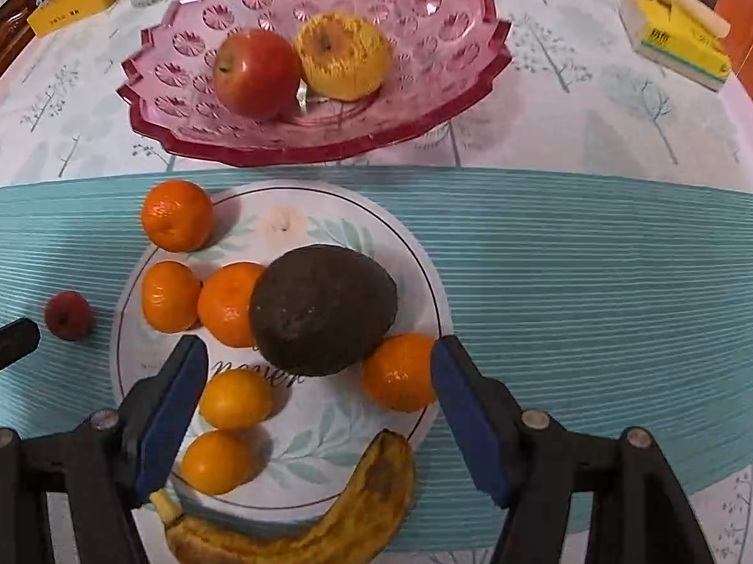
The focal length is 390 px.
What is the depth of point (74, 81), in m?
0.378
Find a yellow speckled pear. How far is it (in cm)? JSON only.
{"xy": [343, 53], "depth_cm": 23.7}
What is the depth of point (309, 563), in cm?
12.5
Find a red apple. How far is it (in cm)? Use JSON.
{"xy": [258, 70], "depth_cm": 23.0}
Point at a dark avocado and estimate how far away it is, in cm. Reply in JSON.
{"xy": [322, 303], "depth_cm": 14.6}
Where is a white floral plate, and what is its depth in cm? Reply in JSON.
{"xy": [322, 424], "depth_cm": 18.2}
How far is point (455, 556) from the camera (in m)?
0.137
